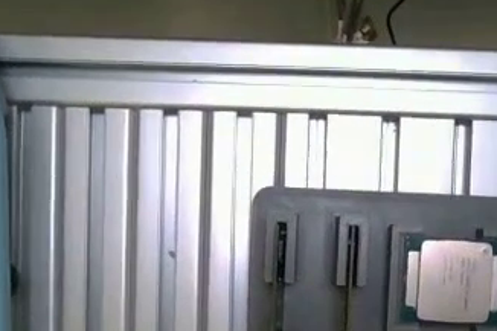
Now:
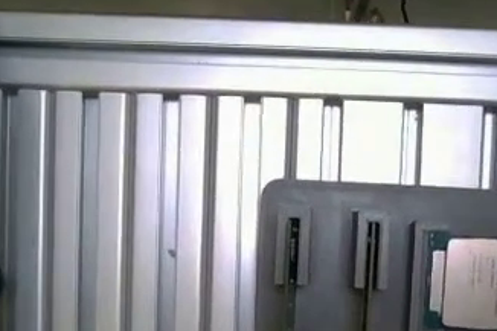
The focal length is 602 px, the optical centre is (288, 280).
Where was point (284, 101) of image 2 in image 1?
[273, 115]
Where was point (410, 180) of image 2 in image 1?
[389, 187]
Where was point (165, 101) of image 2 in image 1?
[165, 116]
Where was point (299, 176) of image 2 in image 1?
[287, 184]
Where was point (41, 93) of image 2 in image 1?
[52, 109]
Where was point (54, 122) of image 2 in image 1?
[64, 136]
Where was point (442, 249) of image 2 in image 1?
[417, 250]
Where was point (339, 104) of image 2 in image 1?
[323, 118]
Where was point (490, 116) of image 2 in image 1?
[461, 128]
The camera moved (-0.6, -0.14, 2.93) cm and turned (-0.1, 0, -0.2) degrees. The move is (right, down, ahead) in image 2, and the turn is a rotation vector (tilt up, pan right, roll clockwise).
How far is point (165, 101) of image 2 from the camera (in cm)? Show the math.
Match in image 1: (165, 116)
Lens distortion: small
Without the rotation = (165, 116) rotated by (0.1, 0, 0.2) degrees = (166, 114)
Parallax in y = 114 - 101 = 13 px
Pixels from centre = 114 - 280 = -166 px
Depth = (focal length × move down - pixels from centre × move ahead) / parallax = (602 × (-0.14) - (-166) × 2.93) / 13 = (-84.28 - (-486.38)) / 13 = 402.1 / 13 = 30.9 cm
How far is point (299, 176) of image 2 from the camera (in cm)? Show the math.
Match in image 1: (287, 184)
Lens distortion: small
Without the rotation = (287, 184) rotated by (0.1, 0, 0.2) degrees = (287, 183)
Parallax in x = 287 - 299 = -12 px
Pixels from centre = 287 - 288 = -1 px
Depth = (focal length × move right - pixels from centre × move ahead) / parallax = (602 × (-0.6) - (-1) × 2.93) / (-12) = (-361.2 - (-2.93)) / (-12) = -358.27 / (-12) = 29.9 cm
